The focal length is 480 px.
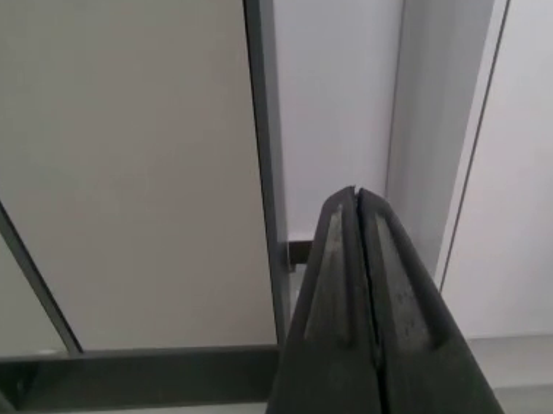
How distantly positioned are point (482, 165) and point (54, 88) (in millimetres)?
319

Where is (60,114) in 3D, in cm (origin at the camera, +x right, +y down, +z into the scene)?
(-14.9, -6.4, 34.5)

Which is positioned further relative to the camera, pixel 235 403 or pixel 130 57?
pixel 235 403

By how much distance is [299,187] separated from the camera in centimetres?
67.7

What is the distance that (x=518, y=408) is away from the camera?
570mm

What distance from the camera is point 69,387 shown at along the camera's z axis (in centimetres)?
60.3

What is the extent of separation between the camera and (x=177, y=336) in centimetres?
50.0

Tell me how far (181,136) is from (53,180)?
109 mm

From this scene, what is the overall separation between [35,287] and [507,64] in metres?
0.438

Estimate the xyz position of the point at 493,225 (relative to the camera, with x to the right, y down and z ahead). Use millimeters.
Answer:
(196, 17, 411)

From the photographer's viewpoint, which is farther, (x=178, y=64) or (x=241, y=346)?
(x=241, y=346)

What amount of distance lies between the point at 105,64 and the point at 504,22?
263 millimetres

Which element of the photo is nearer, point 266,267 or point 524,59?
point 524,59

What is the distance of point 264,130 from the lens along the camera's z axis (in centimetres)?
35.4

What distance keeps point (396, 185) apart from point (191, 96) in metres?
0.336

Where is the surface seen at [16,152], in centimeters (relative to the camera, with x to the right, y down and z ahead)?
(-18.9, -3.9, 36.5)

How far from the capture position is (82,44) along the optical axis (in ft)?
1.033

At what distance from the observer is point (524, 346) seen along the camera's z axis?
61.1 centimetres

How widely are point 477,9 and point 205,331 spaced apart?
1.260ft

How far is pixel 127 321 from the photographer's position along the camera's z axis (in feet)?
1.588

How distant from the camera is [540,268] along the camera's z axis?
44.7 centimetres
